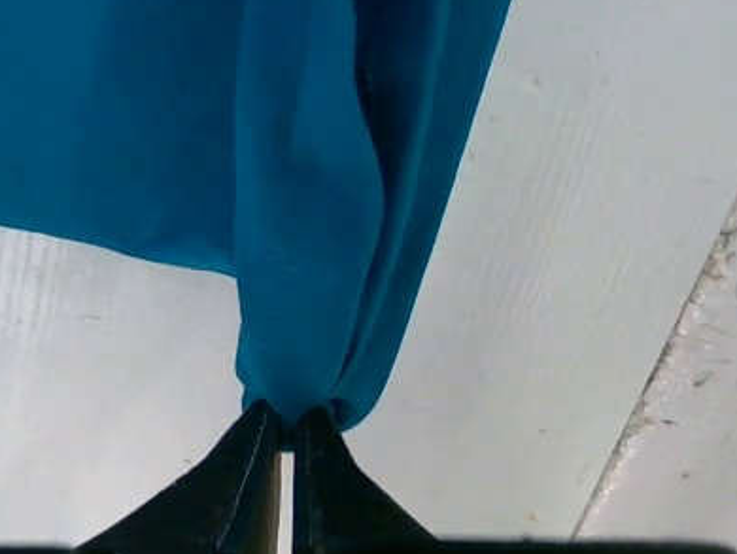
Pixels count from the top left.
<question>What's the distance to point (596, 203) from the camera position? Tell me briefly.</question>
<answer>Around 306 mm.</answer>
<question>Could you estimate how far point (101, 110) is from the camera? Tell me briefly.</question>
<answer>235 mm or so.</answer>
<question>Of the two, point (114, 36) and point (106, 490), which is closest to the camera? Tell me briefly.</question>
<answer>Closer: point (114, 36)</answer>
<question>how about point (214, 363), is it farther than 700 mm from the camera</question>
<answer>no</answer>
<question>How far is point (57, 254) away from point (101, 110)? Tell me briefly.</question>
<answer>About 54 mm.</answer>
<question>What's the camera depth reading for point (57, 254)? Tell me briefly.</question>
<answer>Roughly 255 mm from the viewpoint.</answer>
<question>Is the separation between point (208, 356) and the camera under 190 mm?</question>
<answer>no</answer>
